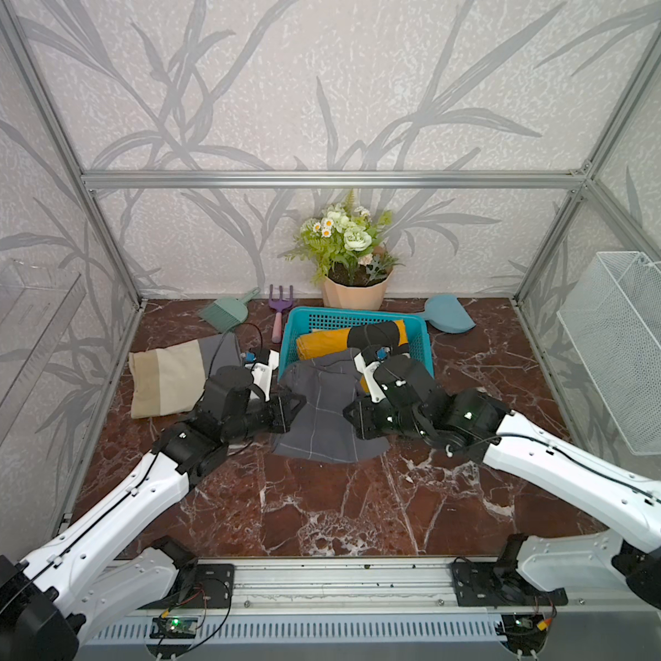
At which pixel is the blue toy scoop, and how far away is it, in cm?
(446, 313), 119.1 cm
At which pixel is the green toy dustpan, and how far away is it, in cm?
(225, 315), 118.4 cm
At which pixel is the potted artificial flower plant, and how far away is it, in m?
(341, 251), 0.923 m
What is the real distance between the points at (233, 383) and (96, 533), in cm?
23.6
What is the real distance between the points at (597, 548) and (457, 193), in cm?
80.9
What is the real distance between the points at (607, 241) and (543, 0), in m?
0.51
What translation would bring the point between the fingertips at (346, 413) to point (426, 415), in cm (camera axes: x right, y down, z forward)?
9.0, -3.9, -20.2
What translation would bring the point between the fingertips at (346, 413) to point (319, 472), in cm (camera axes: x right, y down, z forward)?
-4.5, 16.2, 15.2
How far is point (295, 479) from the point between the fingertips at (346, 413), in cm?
24.2
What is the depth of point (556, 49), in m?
0.79
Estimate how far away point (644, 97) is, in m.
0.81
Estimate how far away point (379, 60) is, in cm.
79.6
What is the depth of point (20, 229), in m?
0.80
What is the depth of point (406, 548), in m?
0.80
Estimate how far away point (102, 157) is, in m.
0.94
